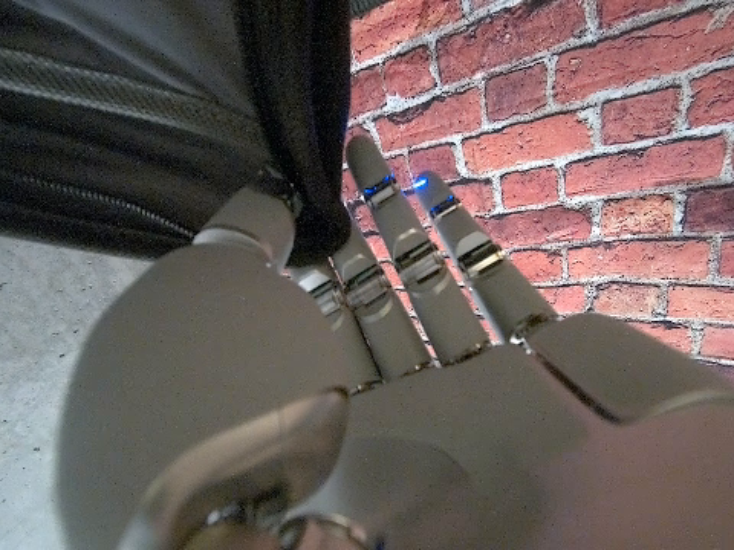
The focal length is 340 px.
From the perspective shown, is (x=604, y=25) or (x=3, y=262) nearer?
(x=604, y=25)

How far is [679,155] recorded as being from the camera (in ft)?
1.495

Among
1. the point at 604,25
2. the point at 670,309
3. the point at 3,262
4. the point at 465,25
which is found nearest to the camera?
the point at 604,25

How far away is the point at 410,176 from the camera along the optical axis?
0.634 meters

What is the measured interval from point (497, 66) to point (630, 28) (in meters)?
0.154

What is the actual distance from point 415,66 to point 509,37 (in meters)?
0.138

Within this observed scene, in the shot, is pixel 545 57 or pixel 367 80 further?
pixel 367 80

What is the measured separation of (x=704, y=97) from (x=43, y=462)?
1374 millimetres

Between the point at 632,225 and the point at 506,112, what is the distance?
249mm

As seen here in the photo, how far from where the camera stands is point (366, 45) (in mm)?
552

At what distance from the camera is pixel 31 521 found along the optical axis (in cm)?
77.7

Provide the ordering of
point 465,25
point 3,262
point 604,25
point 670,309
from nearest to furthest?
point 604,25
point 465,25
point 670,309
point 3,262

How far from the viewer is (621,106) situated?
45.7 centimetres

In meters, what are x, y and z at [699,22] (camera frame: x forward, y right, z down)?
(0.392, 0.381, -0.266)

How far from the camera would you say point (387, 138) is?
0.617 metres

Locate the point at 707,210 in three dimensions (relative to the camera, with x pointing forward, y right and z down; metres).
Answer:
(0.466, 0.470, -0.082)

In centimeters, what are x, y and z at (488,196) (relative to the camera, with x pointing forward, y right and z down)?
(59.1, 21.1, -12.5)

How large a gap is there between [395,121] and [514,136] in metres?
0.197

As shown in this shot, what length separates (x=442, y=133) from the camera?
0.572 m

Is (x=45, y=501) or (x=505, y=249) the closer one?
(x=505, y=249)

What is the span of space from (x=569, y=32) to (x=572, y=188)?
0.194 m

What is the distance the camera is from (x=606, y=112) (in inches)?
18.42

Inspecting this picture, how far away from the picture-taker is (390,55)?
0.547m
